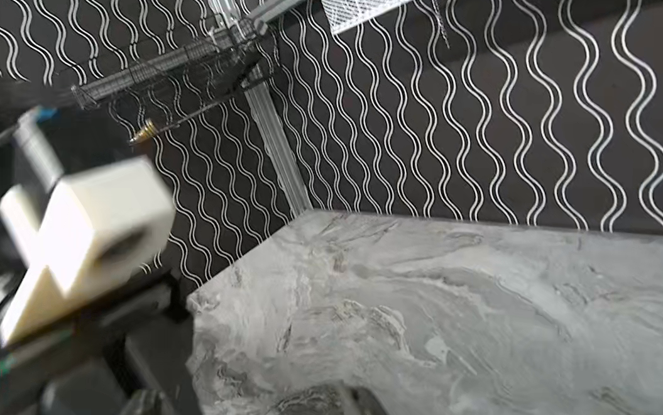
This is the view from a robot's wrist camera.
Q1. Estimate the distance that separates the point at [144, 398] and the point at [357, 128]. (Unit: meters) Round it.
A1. 0.73 m

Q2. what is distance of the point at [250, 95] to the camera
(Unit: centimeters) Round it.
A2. 90 cm

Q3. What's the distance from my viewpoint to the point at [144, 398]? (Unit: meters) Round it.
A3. 0.09 m

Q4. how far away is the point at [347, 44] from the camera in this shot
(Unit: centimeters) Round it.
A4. 72 cm

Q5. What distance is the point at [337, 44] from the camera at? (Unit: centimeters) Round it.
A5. 73 cm

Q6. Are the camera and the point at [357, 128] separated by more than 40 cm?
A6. yes

